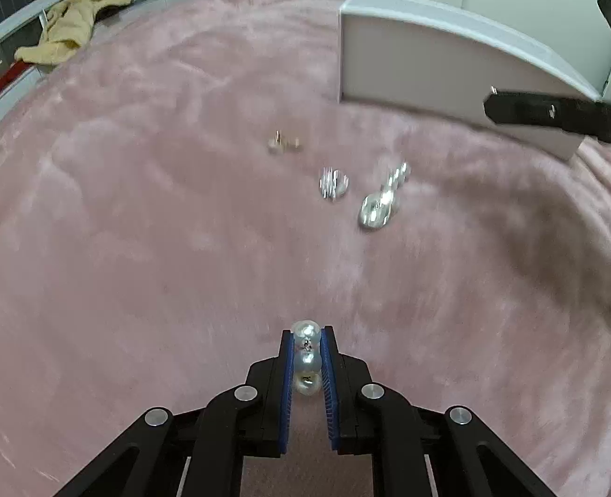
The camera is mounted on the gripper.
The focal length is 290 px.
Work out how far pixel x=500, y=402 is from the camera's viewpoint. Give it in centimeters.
11.5 centimeters
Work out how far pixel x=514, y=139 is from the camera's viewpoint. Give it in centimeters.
22.9 centimeters
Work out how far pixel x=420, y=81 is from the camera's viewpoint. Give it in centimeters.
22.1 centimeters
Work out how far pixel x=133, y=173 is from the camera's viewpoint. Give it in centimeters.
19.4 centimeters
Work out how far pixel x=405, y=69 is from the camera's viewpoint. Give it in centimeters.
21.4 centimeters
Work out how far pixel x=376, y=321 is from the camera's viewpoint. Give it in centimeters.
14.7 centimeters
